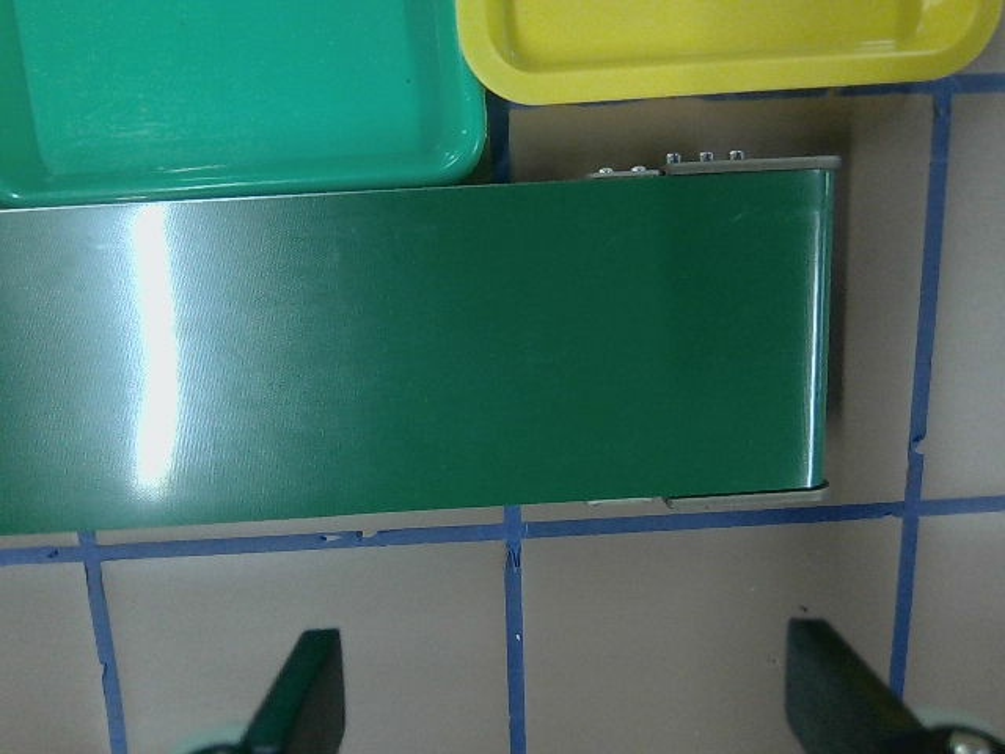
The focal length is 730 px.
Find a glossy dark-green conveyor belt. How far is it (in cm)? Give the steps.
Position in the image: (242, 360)
Opposite edges: (408, 191), (425, 508)
Size in the image = √((425 - 408)² + (508 - 191)²) = 317 px
Real size ≈ 14.7 cm
Depth = focal length × real size / size in the image = 730 × 14.7 / 317 = 33.9 cm
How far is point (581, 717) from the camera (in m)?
0.455
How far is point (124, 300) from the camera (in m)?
0.327
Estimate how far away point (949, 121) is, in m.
0.388
